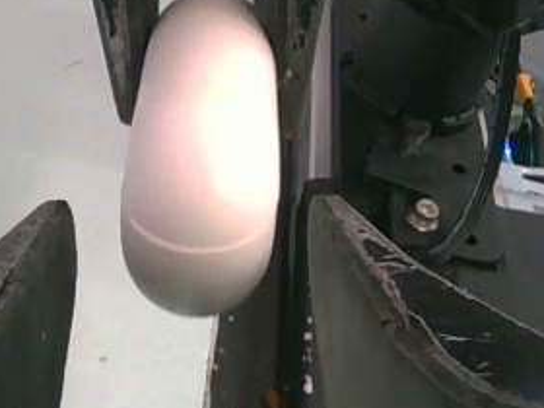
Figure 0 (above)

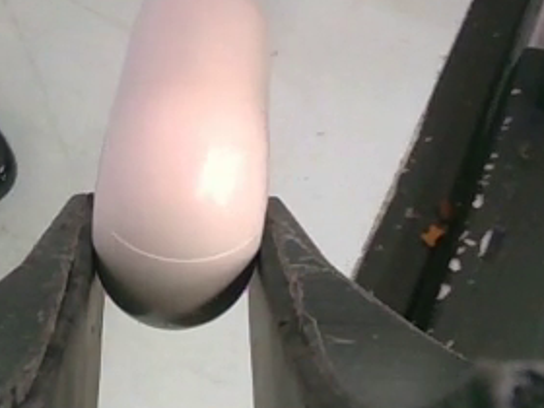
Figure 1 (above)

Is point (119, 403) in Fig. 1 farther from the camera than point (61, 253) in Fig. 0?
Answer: yes
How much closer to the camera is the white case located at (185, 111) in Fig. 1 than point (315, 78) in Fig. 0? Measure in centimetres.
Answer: 29.1 centimeters
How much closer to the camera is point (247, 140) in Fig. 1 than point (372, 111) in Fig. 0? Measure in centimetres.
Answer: 26.0 centimeters
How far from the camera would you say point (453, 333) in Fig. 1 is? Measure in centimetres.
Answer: 33.0 centimeters
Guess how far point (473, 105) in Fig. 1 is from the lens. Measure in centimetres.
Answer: 40.4 centimeters
